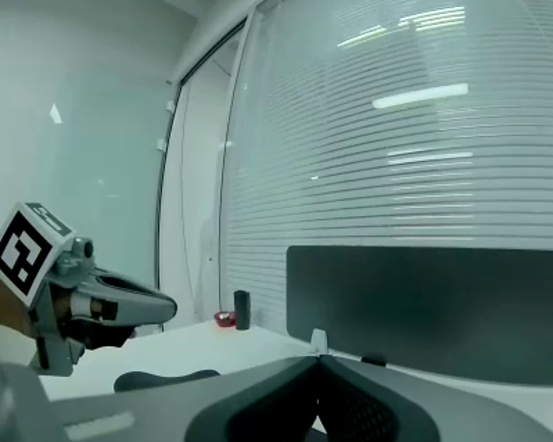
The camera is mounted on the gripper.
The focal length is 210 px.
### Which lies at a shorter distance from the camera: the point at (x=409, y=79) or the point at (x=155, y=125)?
The point at (x=409, y=79) is nearer the lens.

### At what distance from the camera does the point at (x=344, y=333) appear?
Depth: 0.385 metres.

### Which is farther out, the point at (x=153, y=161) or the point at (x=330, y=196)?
I'd go with the point at (x=153, y=161).

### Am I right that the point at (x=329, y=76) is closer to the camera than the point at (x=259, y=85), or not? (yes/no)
Yes

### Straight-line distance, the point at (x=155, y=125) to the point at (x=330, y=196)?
About 1.637 metres, straight-line.

